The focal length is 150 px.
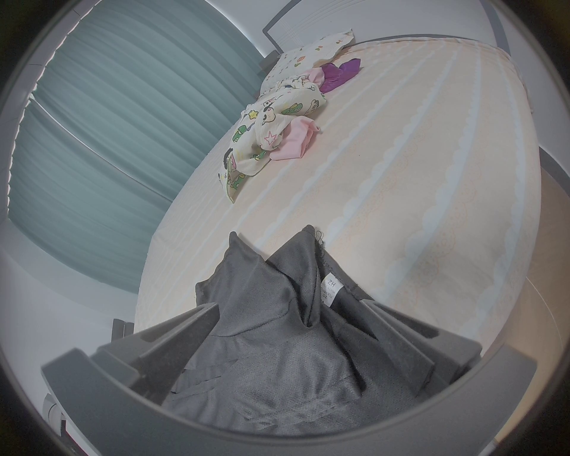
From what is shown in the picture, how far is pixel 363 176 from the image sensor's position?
16.6cm

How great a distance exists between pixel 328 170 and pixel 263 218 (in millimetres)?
121

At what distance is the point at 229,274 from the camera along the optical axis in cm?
22.0

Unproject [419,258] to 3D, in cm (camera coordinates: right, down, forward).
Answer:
(10.9, 2.4, 9.9)

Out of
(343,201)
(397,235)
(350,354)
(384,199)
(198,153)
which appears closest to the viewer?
(350,354)

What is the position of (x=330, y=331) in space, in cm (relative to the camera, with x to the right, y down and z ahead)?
(3.7, 8.3, 10.6)

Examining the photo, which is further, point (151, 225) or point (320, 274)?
point (151, 225)

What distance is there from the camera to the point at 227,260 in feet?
0.773

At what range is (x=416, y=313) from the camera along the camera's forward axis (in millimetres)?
83

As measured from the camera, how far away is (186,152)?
1.232 metres

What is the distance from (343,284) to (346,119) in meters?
0.279

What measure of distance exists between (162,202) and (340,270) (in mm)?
1861

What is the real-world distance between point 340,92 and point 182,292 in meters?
0.626

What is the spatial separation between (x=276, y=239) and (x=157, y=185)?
170.3 cm

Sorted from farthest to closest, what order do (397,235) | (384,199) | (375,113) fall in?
1. (375,113)
2. (384,199)
3. (397,235)

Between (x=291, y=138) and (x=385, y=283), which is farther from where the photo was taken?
(x=291, y=138)

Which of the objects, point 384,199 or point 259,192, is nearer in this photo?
point 384,199

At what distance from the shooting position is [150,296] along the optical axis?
18.64 inches

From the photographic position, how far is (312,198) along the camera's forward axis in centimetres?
19.9

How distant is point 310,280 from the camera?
0.136m

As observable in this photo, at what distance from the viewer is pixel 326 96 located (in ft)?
1.075

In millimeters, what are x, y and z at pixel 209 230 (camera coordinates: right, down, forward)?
(-179, 5, 346)

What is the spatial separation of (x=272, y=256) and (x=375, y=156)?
0.180m
